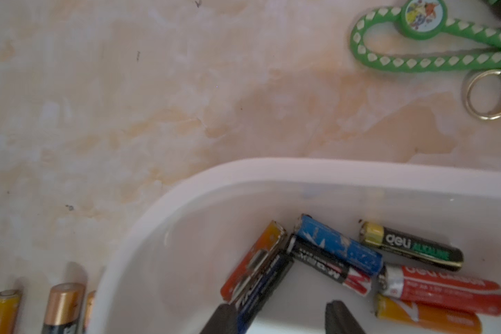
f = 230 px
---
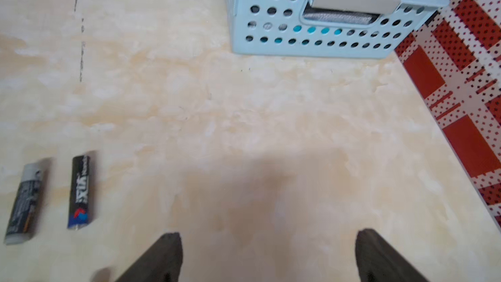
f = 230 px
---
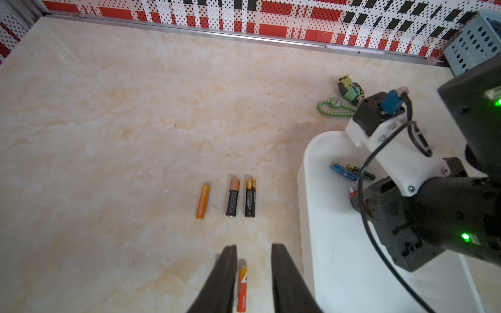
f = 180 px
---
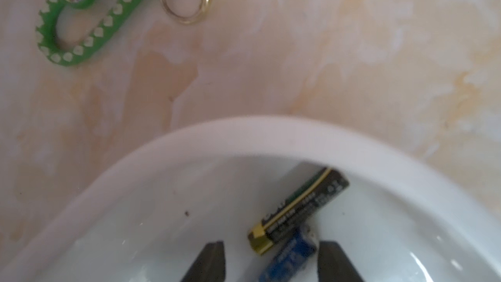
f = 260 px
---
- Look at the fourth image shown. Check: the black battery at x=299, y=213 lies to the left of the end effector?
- no
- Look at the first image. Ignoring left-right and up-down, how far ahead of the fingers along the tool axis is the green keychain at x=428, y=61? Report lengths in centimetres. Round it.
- 7 cm
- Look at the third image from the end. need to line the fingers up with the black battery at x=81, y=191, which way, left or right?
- left
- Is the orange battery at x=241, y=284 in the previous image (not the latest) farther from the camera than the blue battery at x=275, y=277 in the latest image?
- yes
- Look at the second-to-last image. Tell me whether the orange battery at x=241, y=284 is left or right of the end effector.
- left
